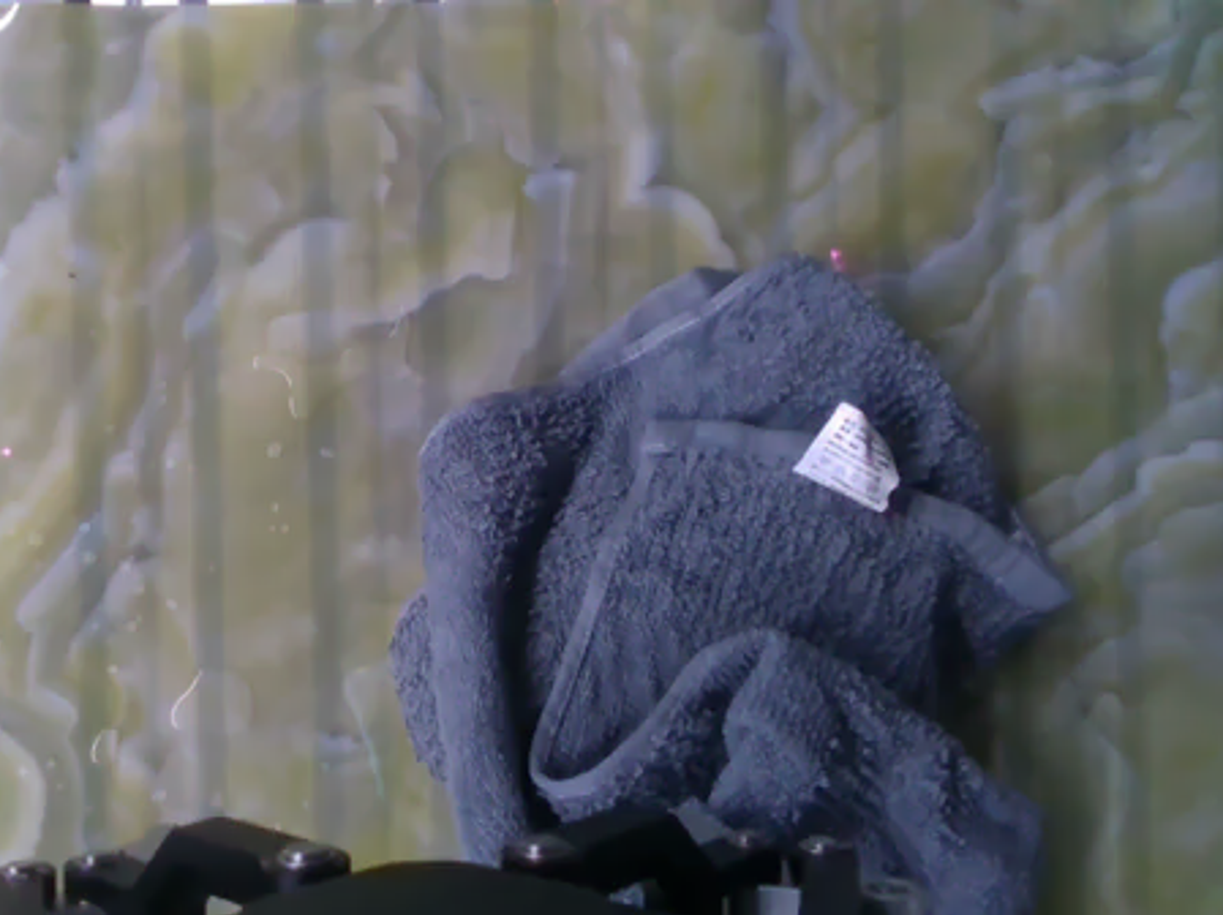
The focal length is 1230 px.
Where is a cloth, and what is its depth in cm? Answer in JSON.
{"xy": [695, 630], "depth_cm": 37.3}
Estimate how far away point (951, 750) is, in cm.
36.3
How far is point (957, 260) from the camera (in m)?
0.429
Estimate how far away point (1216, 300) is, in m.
0.432
